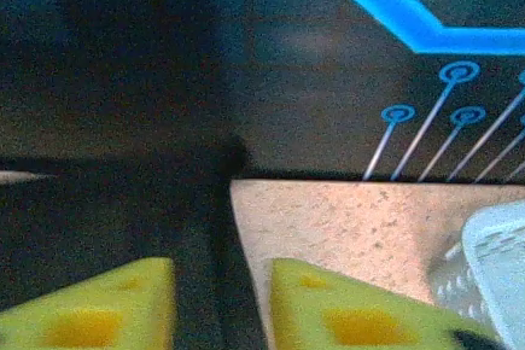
| lateral move to align with the basket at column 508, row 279 | right: 0.18 metres |
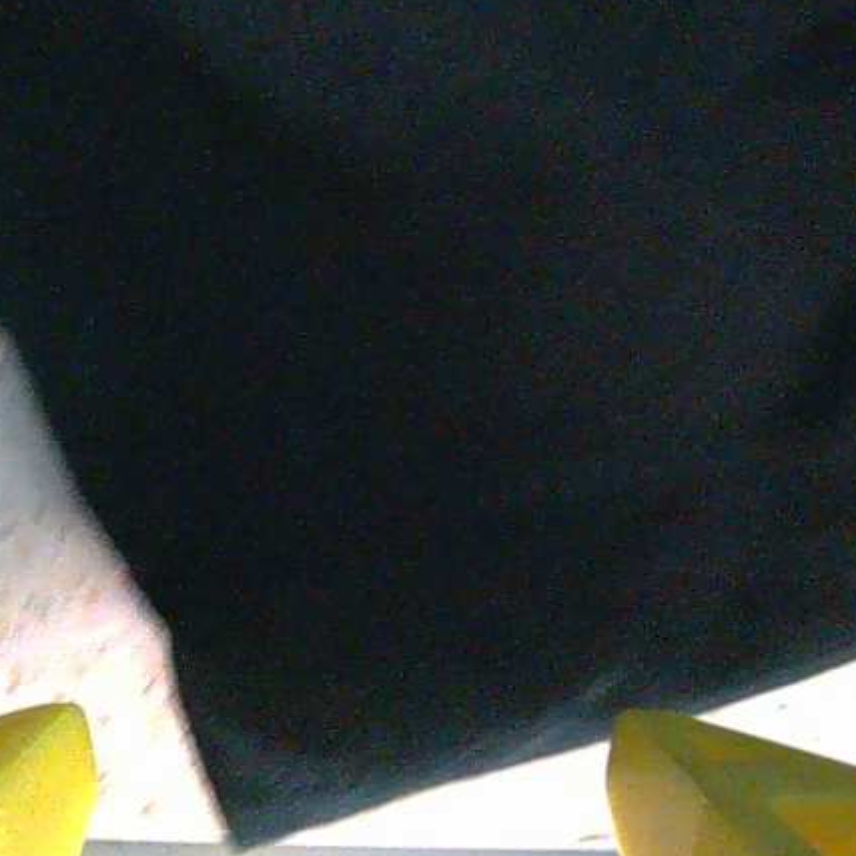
| lateral move to align with the black cloth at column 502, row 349 | right: 0.02 metres |
